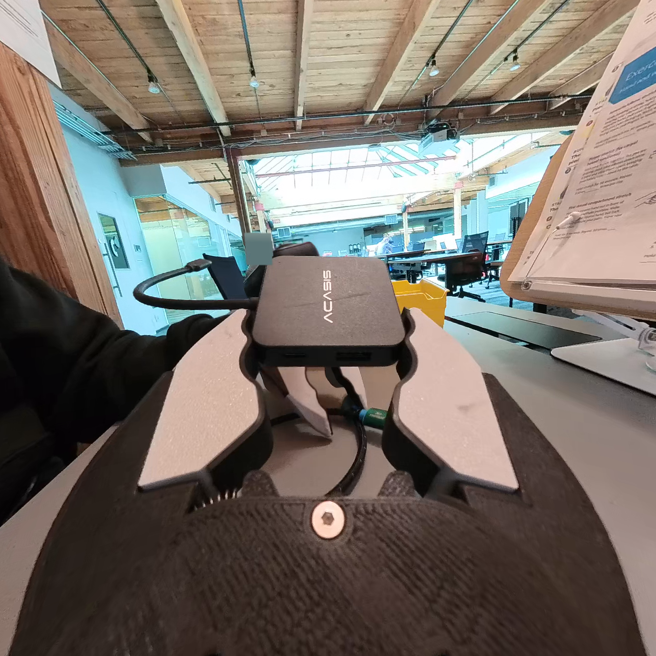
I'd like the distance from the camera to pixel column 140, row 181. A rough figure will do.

471 centimetres.

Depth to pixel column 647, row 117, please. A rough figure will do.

28 centimetres.

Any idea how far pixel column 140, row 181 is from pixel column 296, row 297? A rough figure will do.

611 centimetres.

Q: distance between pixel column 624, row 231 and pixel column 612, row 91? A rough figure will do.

20 centimetres.

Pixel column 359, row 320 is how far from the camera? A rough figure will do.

11 centimetres.

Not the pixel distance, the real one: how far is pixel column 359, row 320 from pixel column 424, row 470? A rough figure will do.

6 centimetres.

